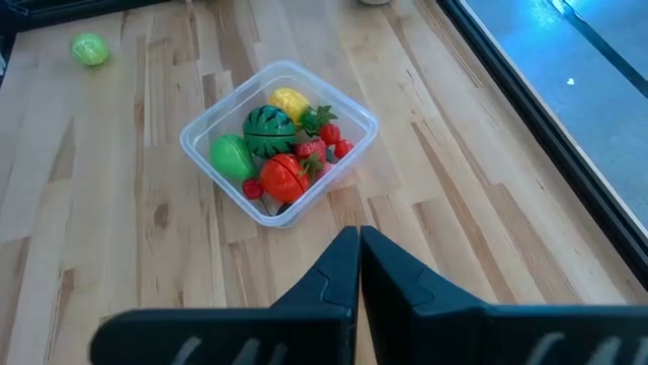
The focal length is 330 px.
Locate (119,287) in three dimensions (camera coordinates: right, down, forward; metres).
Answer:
(-0.225, 0.111, 0.354)

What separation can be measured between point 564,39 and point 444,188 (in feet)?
5.678

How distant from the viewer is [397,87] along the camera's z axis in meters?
0.466

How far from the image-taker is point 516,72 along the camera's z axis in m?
0.450

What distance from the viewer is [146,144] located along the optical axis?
1.444 feet

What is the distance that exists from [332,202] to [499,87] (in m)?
0.287

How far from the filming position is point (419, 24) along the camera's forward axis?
20.67 inches

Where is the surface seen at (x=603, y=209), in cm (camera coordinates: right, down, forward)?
(30.0, 2.8, 35.8)

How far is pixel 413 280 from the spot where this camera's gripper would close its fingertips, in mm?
40

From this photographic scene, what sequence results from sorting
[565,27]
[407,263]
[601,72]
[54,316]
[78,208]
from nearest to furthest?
1. [407,263]
2. [54,316]
3. [78,208]
4. [601,72]
5. [565,27]

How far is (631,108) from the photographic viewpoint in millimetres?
1406

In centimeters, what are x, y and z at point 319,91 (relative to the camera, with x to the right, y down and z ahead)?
(-1.2, -11.8, 42.6)

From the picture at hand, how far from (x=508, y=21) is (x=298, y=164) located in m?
1.789

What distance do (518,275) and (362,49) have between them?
0.371m

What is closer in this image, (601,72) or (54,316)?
(54,316)

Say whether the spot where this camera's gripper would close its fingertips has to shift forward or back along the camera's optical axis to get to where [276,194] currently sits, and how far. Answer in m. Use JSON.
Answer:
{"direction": "forward", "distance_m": 0.248}

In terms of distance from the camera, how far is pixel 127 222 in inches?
15.32

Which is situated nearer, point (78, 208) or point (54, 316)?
point (54, 316)

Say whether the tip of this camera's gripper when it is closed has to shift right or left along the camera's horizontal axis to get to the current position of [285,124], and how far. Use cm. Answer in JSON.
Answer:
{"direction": "left", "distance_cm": 5.9}

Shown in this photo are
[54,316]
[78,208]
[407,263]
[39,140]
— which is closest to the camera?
[407,263]

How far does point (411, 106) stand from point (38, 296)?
0.489m

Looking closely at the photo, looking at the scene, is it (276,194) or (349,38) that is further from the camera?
(349,38)

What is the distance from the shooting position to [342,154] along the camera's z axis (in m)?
0.386

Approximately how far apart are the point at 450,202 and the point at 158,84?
441 mm

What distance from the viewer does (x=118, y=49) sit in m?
0.532

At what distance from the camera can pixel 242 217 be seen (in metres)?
0.385

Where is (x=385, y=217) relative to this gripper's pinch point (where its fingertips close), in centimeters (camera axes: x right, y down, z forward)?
(5.3, 1.9, 26.9)
